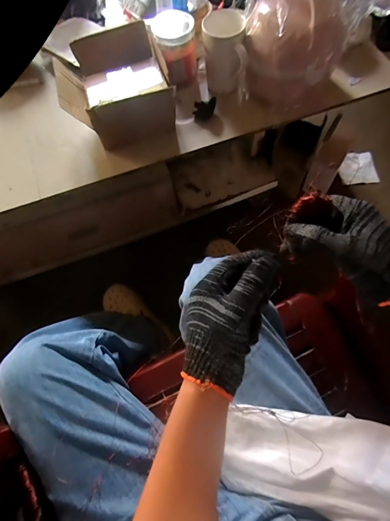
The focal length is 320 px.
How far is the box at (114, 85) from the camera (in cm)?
60.7
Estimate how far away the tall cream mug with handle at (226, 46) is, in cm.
62.6
